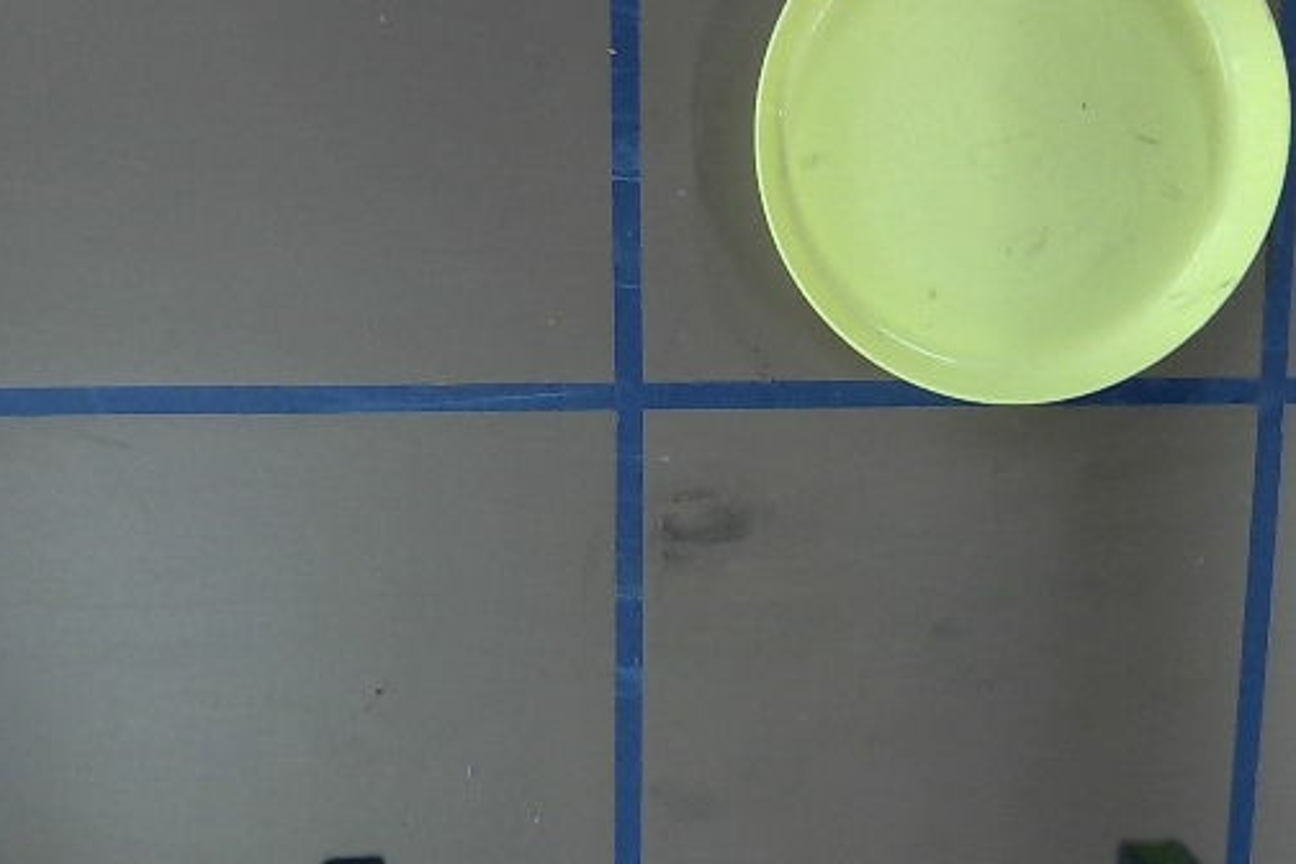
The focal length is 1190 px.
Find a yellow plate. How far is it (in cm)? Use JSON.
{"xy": [1022, 96], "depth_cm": 41.8}
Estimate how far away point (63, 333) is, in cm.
41.8
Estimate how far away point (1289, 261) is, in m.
0.433
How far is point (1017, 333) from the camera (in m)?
0.427
